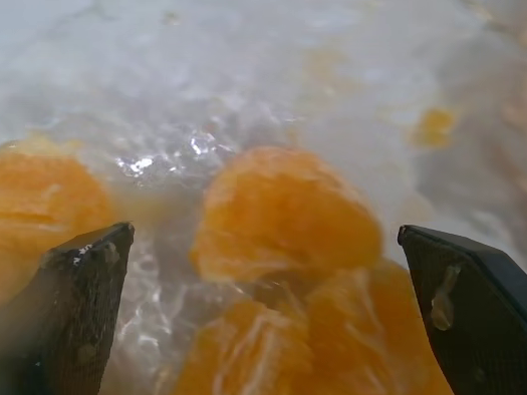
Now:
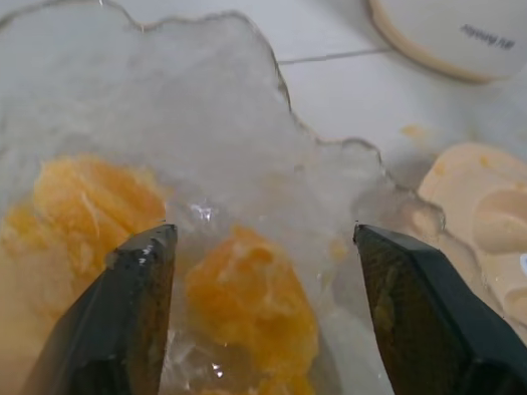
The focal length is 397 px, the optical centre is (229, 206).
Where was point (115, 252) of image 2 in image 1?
[40, 257]
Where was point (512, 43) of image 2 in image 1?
out of view
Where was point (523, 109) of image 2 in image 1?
out of view
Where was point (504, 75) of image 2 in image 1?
out of view
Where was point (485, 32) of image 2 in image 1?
out of view
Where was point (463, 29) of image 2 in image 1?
out of view
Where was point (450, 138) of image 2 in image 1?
out of view
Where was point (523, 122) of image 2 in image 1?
out of view
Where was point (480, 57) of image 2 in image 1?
out of view
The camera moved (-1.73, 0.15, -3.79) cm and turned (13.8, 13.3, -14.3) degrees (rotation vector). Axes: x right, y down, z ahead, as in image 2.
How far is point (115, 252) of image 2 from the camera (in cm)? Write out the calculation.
Match in image 1: (40, 257)
Lens distortion: small
With the camera's turn undone = (40, 257) rotated by (-13.8, -13.3, 14.3) degrees = (-126, 302)
Shift in x = -126 - 115 = -241 px
Pixels from centre = -126 - 229 = -355 px
Depth = (focal length * move right - pixels from centre * move ahead) / shift = (397 * (-1.73) - (-355) * (-3.79)) / (-241) = (-686.81 - 1345.45) / (-241) = -2032.26 / (-241) = 8.4 cm
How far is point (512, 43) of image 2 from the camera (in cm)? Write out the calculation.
Match in image 1: out of view, so can't triangulate
Estimated depth ≈ 23.7 cm
